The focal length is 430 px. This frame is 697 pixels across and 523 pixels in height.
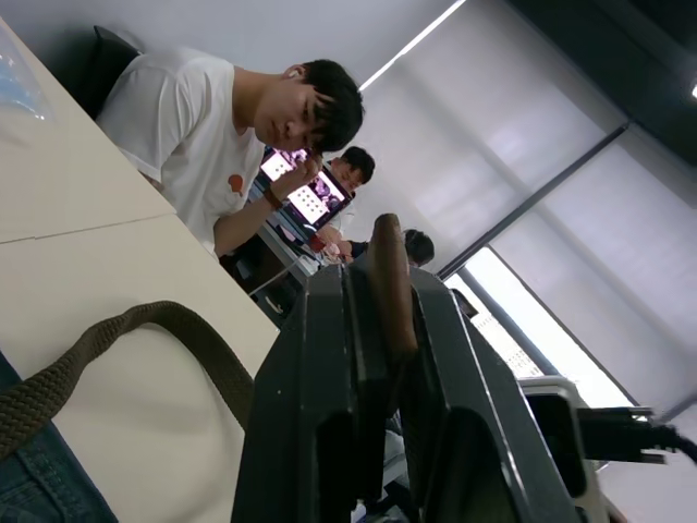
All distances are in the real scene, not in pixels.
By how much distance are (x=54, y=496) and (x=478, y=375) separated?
228 millimetres

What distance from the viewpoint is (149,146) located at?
839mm

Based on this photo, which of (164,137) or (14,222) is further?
(164,137)

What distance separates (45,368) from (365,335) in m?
0.234

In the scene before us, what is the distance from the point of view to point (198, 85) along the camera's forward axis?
0.884 metres

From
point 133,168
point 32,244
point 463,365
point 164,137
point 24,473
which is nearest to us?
point 463,365

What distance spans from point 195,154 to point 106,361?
0.734 meters

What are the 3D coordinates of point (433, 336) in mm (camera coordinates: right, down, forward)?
(13, 11, 65)

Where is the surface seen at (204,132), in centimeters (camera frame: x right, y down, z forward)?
(-31.5, -27.8, 92.7)

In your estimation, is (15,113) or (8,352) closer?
(8,352)

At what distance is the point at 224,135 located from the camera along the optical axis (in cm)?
98.4

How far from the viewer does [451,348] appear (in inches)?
2.50

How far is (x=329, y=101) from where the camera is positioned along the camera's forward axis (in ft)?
3.305

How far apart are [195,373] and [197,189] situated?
71.0cm

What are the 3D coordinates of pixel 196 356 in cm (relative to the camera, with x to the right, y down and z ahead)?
(-13.1, 8.3, 36.6)

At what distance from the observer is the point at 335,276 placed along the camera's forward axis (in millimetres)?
79

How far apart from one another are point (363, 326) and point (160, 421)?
0.896ft

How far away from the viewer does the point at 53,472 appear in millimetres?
203

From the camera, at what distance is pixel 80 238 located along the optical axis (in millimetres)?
363

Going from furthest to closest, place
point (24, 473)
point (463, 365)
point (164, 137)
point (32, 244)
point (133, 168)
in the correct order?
1. point (164, 137)
2. point (133, 168)
3. point (32, 244)
4. point (24, 473)
5. point (463, 365)

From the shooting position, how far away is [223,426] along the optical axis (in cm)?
33.5

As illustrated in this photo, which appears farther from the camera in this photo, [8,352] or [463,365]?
[8,352]

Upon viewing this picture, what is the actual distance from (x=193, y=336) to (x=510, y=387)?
351 mm
